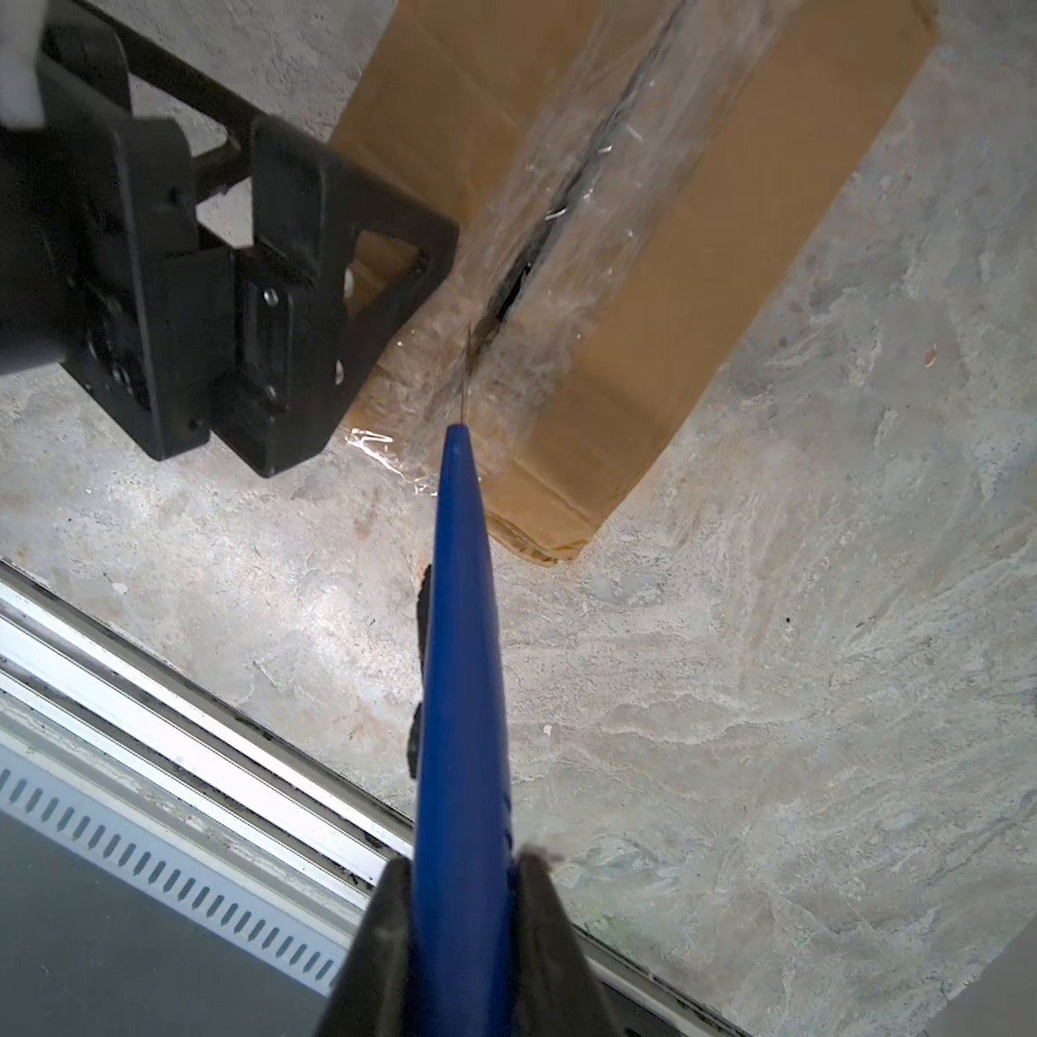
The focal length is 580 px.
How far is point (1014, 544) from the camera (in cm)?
36.2
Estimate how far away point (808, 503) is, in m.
0.35
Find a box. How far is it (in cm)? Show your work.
Location: (634, 145)
Edge pixels: (377, 49), (762, 304)
Span in pixels = sqrt((762 - 377)**2 + (304 - 49)**2) = 462 px
Real span ~ 13.0 cm
Depth = focal length * real span / span in pixels = 580 * 13.0 / 462 = 16.3 cm
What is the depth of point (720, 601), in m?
0.36
